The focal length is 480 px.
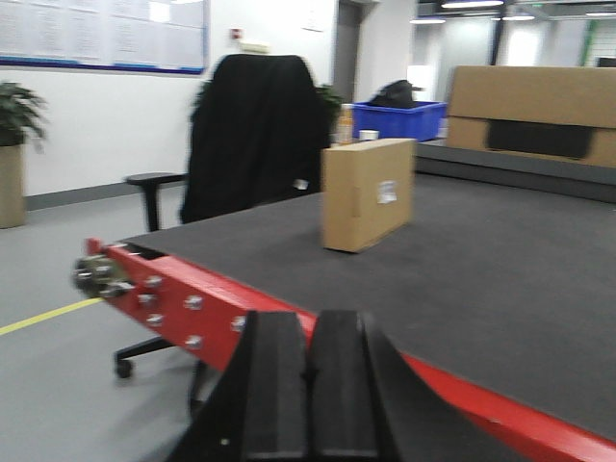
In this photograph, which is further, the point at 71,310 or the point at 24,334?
the point at 71,310

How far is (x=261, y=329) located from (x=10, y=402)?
1.85 metres

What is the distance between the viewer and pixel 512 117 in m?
1.26

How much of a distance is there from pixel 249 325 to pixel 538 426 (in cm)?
32.9

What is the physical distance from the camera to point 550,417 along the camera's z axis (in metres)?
0.36

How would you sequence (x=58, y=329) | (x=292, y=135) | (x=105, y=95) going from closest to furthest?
(x=292, y=135)
(x=58, y=329)
(x=105, y=95)

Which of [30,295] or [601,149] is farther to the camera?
[30,295]

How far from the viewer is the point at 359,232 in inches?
28.25

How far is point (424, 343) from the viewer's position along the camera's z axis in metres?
0.48

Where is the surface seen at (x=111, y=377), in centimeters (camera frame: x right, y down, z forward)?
(-71.2, 58.5, 171.6)

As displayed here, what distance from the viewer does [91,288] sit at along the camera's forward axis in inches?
26.63

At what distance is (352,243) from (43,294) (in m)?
2.14

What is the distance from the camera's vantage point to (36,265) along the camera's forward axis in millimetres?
2650

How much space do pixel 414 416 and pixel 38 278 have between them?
2819 mm

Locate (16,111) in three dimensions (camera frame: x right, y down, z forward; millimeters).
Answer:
(-1813, -653, 2955)

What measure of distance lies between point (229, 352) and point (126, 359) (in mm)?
1342

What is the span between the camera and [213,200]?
5.570 feet

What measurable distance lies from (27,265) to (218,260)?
8.034 feet

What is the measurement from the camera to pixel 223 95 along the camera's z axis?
5.513ft

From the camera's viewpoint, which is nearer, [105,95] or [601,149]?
[601,149]

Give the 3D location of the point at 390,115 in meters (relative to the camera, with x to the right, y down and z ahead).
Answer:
(0.353, -0.432, 2.042)

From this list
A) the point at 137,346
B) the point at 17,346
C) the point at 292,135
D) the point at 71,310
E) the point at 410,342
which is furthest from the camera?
the point at 71,310

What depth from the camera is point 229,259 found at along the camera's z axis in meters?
0.68
